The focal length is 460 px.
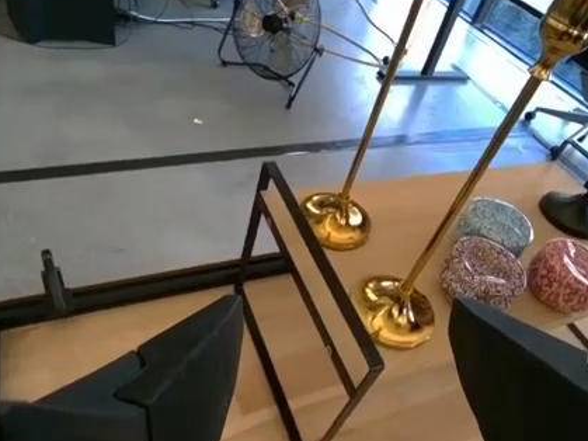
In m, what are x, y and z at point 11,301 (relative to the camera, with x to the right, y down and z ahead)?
(-0.265, 0.076, 0.426)

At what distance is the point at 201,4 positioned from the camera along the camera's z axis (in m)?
3.046

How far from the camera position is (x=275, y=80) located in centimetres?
260.9

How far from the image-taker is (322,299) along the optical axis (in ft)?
1.067

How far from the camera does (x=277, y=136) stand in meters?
2.234

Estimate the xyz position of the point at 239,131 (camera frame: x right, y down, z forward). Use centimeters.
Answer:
(-26.1, -42.6, 220.3)

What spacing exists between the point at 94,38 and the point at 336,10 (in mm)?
1854

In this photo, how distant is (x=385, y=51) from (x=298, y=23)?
109.6cm

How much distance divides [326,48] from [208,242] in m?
1.921

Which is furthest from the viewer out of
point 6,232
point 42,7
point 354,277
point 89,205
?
point 42,7

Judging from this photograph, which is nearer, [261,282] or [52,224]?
[261,282]

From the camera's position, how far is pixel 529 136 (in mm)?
2791

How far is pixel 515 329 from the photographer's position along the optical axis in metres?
0.082

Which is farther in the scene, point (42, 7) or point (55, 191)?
point (42, 7)

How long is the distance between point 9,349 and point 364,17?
3.630 m

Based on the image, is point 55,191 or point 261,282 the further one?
point 55,191

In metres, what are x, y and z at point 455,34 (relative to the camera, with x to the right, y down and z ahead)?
(1.302, -1.497, 3.670)

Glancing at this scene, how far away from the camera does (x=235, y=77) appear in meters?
2.547

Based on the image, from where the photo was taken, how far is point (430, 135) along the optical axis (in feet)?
8.389

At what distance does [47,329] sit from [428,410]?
0.384 meters

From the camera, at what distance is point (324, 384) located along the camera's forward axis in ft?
1.481

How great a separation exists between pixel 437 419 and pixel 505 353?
1.392 ft

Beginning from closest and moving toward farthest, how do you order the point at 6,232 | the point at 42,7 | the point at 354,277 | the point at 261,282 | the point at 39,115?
the point at 354,277 → the point at 261,282 → the point at 6,232 → the point at 39,115 → the point at 42,7
